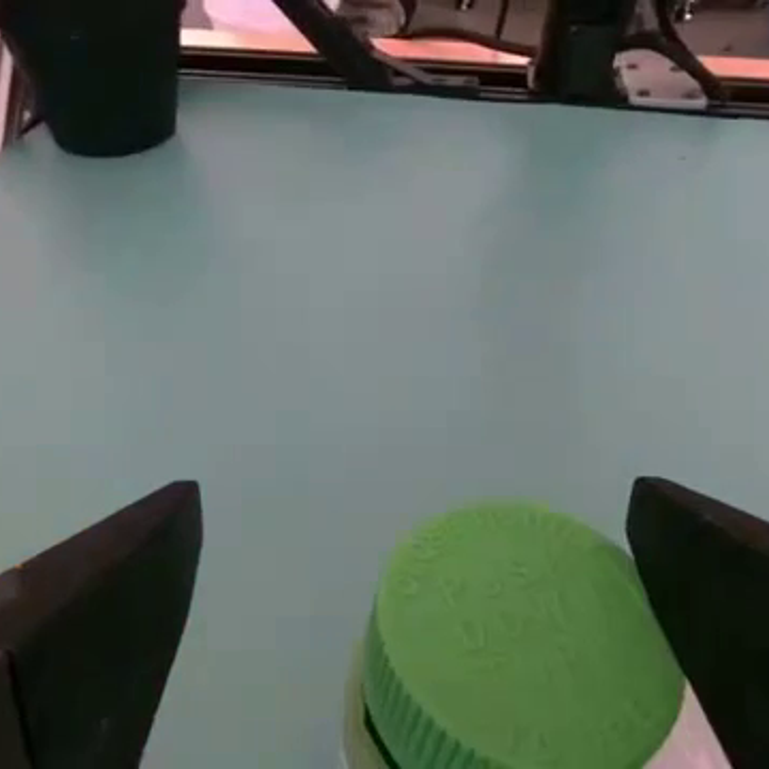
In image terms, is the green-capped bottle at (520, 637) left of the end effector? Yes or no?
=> no
